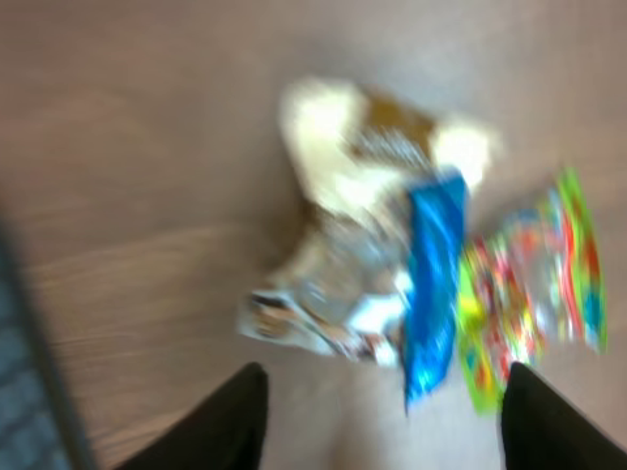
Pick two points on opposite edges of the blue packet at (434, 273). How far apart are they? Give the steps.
Actual span ≈ 17.5 cm
Edges: (431, 390), (438, 177)
Apparent span = √((438 - 431)² + (390 - 177)²) = 213 px
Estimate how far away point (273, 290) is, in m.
0.30
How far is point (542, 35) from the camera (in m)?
0.34
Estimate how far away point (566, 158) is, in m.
0.36
